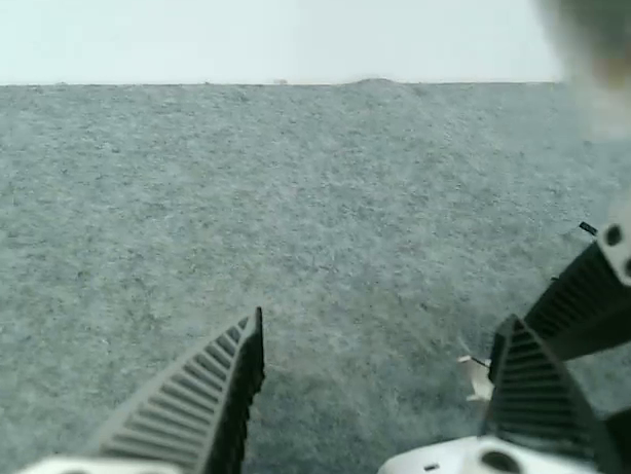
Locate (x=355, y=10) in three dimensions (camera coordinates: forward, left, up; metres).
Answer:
(0.448, -0.038, 0.217)

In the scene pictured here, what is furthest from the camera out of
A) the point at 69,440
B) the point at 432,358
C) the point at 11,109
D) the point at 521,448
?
the point at 11,109

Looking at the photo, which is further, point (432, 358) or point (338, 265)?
point (338, 265)

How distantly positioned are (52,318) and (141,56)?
273 mm

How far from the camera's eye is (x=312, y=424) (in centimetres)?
21.9

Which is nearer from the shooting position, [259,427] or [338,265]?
[259,427]

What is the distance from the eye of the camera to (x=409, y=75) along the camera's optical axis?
520mm

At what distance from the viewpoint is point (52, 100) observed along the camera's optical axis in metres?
0.39

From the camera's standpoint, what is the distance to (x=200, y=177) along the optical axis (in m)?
0.35

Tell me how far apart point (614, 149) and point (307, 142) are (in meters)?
0.34

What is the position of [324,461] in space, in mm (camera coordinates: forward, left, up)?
(208, -4, -100)

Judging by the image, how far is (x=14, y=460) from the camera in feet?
0.61

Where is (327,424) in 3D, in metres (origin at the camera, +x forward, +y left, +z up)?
(0.221, -0.006, -0.089)

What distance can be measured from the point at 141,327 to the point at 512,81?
20.67 inches

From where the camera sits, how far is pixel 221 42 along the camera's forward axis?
0.43 meters

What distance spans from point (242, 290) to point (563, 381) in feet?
0.66

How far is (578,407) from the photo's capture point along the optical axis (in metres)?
0.09

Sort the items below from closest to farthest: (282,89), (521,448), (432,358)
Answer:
(521,448) → (432,358) → (282,89)

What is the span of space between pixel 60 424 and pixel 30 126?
0.823ft

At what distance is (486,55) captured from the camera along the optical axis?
1.740 ft

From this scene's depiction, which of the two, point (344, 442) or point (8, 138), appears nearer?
point (344, 442)

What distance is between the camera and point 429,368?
0.838 feet

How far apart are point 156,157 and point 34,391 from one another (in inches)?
7.69
